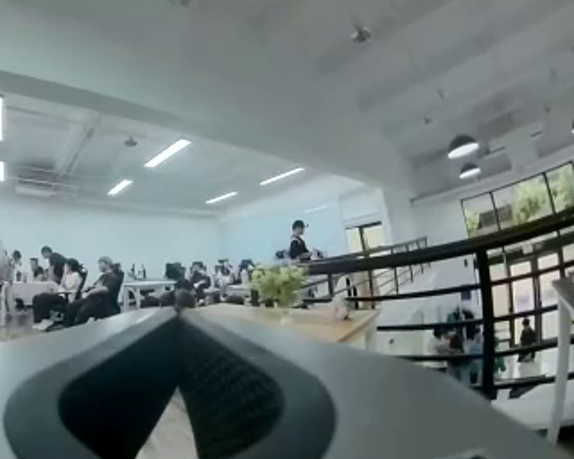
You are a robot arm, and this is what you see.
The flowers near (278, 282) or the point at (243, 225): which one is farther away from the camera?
The point at (243, 225).

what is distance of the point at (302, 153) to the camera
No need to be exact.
2.9 m.

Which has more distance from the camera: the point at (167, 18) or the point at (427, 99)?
The point at (427, 99).

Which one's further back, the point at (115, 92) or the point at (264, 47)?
The point at (264, 47).

